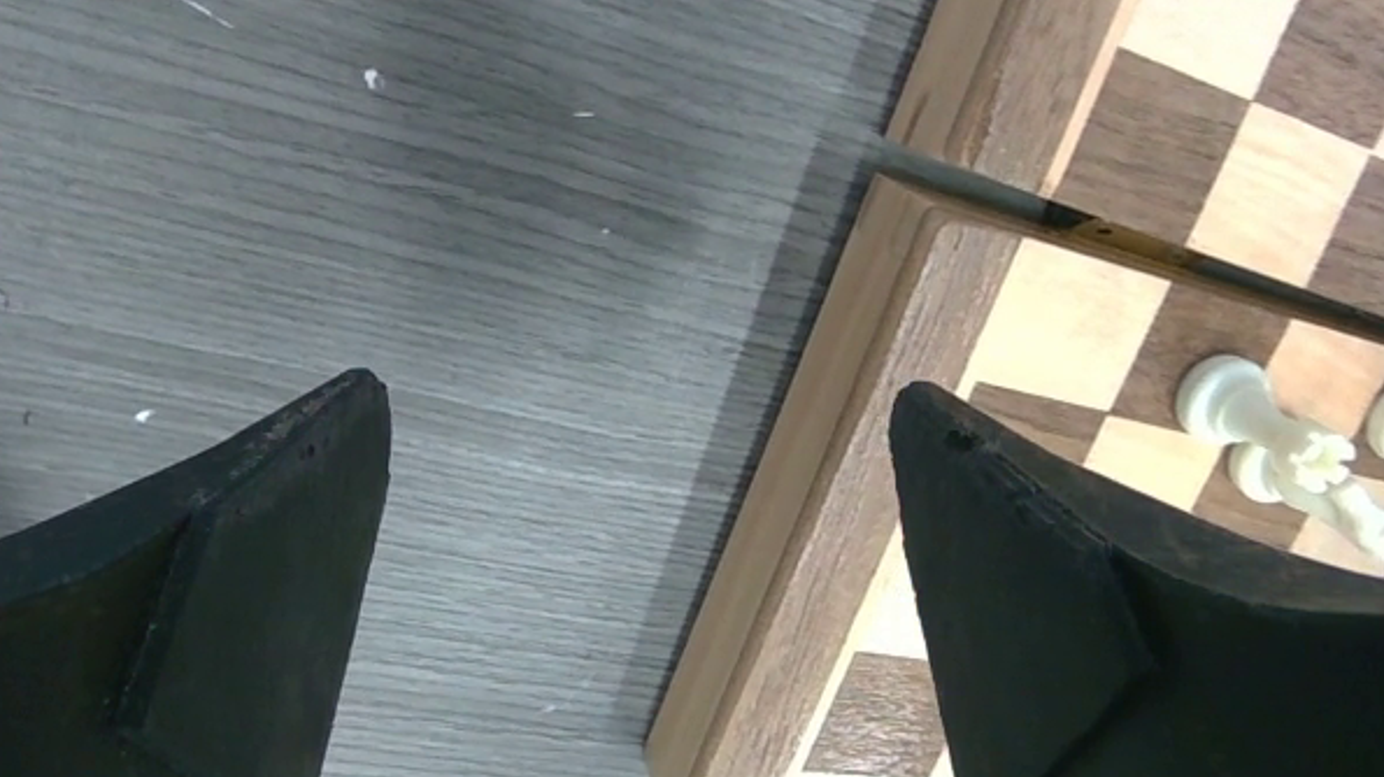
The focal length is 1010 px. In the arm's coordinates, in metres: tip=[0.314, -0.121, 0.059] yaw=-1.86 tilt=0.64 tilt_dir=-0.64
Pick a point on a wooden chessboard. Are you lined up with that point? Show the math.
Wooden chessboard: pixel (1259, 56)
Spot straight below the gripper: (583, 310)
Offset right in the picture ≈ 0.114 m
Offset up in the picture ≈ 0.048 m
Picture right, in the arm's axes = (cos(yaw), sin(yaw)) = (cos(-1.86), sin(-1.86)) = (-0.285, -0.958)
Picture up, in the arm's axes = (-sin(yaw), cos(yaw)) = (0.958, -0.285)
Move = offset right × picture right + offset up × picture up = 0.114 × (-0.285, -0.958) + 0.048 × (0.958, -0.285) = (0.013, -0.123) m
Target = tip + move = (0.314, -0.121) + (0.013, -0.123) = (0.327, -0.244) m
Distance to move = √(0.013² + (-0.123)²) = 0.124 m
Lined up (within 0.02 m)? 0.124 ≥ 0.02, so no
